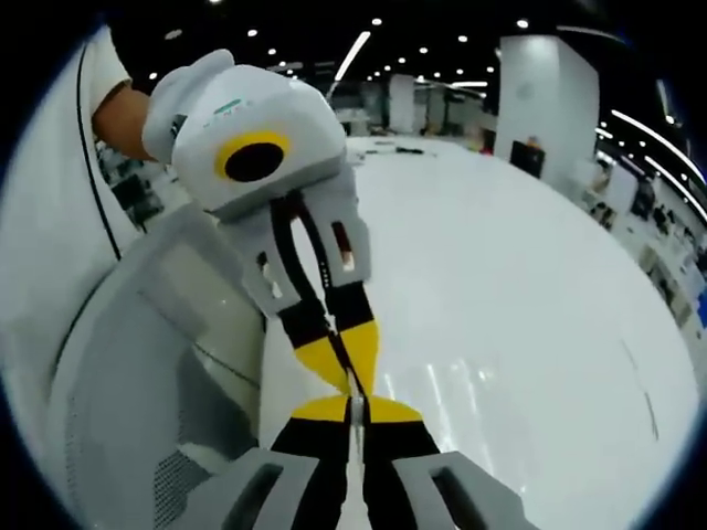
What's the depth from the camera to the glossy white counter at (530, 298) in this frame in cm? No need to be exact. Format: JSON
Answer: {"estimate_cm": 28}
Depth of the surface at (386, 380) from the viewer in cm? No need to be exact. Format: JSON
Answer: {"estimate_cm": 22}
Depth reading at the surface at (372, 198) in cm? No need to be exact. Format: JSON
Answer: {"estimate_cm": 53}
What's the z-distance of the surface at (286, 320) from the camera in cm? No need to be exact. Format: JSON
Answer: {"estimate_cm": 13}
